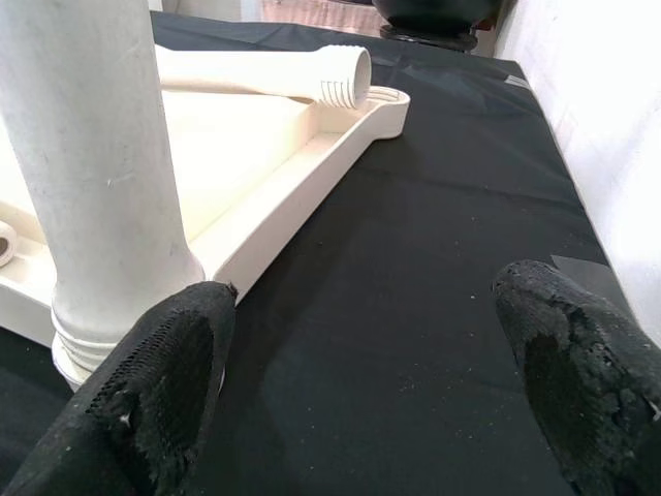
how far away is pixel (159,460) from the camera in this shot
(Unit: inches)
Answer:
2.5 inches
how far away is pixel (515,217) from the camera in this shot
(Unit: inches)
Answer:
13.3 inches
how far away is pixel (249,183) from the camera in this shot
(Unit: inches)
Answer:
12.4 inches
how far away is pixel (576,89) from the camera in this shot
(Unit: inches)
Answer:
17.7 inches
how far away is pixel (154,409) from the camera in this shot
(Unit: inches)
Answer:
2.5 inches
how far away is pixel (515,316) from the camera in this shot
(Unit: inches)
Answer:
3.5 inches
